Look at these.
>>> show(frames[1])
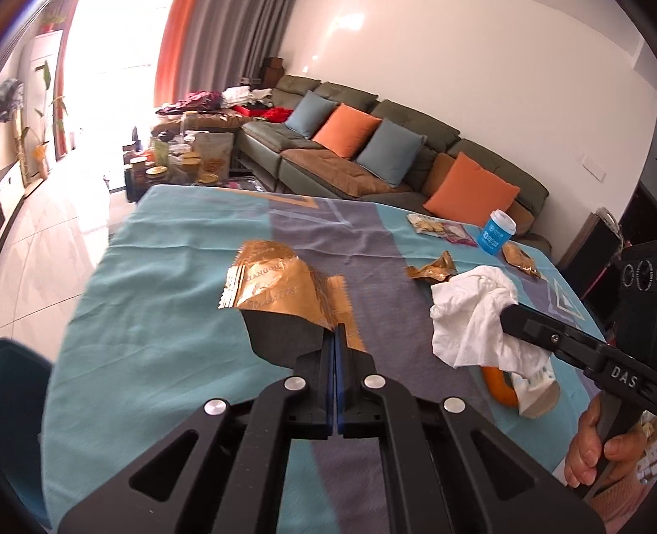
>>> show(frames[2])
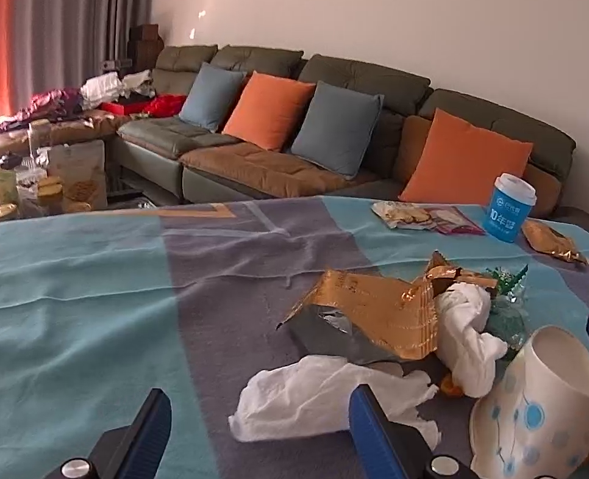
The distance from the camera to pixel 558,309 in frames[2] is 317 millimeters.
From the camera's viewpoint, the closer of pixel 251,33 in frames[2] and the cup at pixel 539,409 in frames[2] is the cup at pixel 539,409 in frames[2].
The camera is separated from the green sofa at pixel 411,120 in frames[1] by 1526 millimeters.
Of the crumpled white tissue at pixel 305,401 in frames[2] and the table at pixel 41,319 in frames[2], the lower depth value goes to the crumpled white tissue.
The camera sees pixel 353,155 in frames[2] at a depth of 1540 millimeters.
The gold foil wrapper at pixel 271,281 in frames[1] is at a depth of 111 millimeters.
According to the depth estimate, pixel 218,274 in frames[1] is 212 millimeters from the camera.
